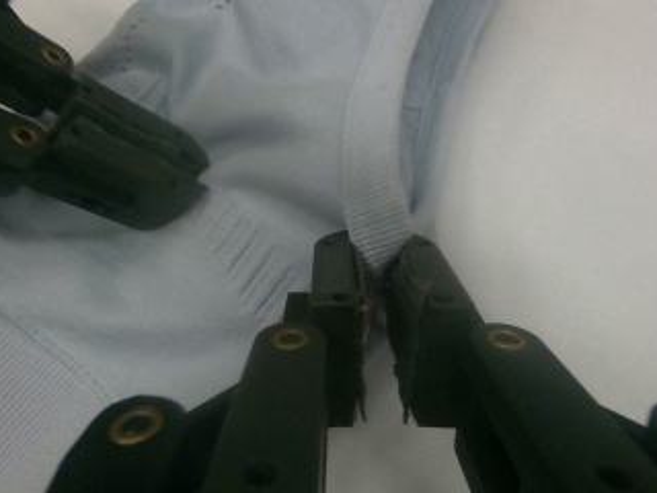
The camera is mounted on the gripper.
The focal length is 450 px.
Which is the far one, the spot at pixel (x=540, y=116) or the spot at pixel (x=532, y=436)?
the spot at pixel (x=540, y=116)
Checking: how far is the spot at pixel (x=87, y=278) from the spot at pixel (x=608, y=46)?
23.6 cm
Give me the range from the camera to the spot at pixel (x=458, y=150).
17.7 cm
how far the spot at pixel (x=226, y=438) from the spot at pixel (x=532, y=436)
3.5 cm
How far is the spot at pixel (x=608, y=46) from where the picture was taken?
20.5 cm
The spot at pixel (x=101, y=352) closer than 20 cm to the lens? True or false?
true
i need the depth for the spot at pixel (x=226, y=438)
5.2 cm
